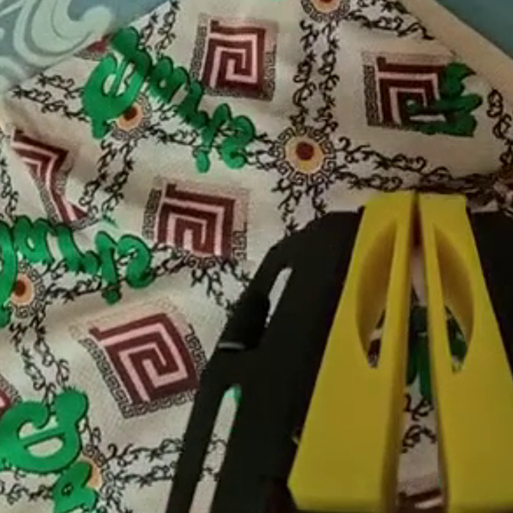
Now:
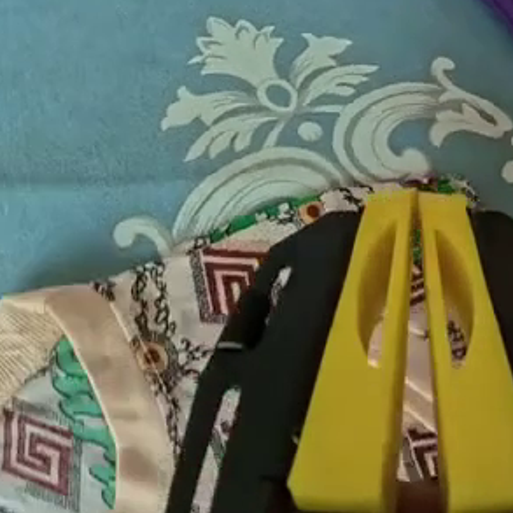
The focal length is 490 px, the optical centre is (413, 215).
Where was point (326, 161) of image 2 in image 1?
[7, 60]
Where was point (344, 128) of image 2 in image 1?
[25, 19]
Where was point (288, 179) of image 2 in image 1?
out of view
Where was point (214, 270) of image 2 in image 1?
out of view
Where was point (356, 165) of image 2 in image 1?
[34, 50]
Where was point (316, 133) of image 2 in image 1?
out of view
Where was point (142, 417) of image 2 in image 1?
out of view
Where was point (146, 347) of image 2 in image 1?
out of view
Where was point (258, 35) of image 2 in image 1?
out of view
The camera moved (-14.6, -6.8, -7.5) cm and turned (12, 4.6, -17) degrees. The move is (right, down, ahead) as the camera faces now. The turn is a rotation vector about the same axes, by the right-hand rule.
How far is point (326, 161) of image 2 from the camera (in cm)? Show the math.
In image 1: (7, 60)
Lens distortion: too large to triangulate
Depth ≈ 26.7 cm
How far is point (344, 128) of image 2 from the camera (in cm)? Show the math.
In image 1: (25, 19)
Lens distortion: too large to triangulate
Depth ≈ 28.1 cm
